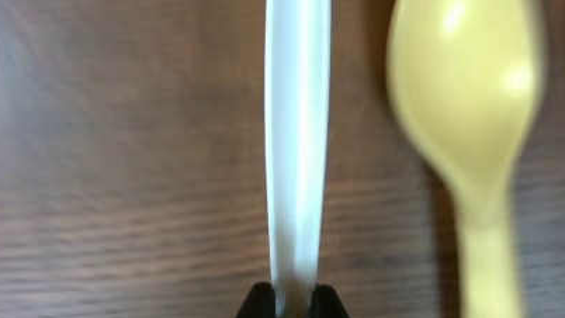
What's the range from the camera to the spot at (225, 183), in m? 0.119 meters.
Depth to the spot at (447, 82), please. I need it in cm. 9.8 centimeters.
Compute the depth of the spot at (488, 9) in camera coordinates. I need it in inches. 3.6 inches.
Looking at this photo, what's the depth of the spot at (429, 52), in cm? 9.6 centimeters.
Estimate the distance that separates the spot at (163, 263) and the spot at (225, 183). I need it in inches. 1.2 inches.
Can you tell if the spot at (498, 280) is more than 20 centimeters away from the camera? No.
